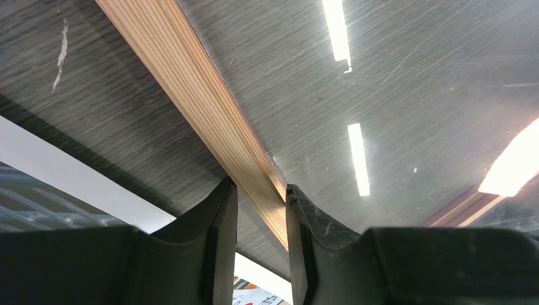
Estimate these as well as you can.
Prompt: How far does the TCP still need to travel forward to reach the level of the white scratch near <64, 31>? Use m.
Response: 0.008 meters

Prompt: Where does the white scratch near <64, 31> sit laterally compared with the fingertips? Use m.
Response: Left 0.066 meters

